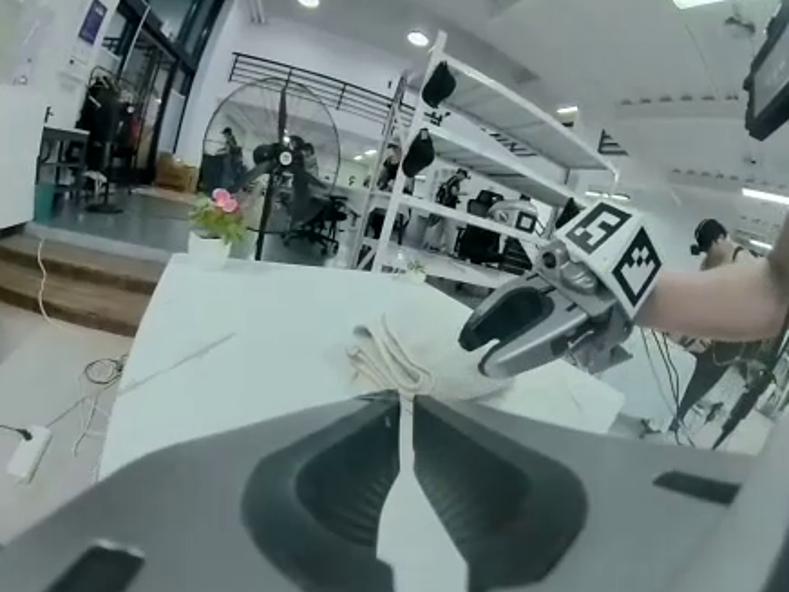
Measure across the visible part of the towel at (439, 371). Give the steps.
Real size ≈ 22.0 cm
Edge pixels: (355, 332), (488, 394)
Size in pixels = √((488 - 355)² + (394 - 332)²) = 147 px
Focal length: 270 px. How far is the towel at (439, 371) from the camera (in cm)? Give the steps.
Depth = focal length · real size / size in pixels = 270 · 22.0 / 147 = 40.4 cm
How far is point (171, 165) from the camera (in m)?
4.008
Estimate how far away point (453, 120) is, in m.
7.159
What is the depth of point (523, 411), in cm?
32.1
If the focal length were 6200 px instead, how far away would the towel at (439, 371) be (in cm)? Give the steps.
Depth = focal length · real size / size in pixels = 6200 · 22.0 / 147 = 927.9 cm
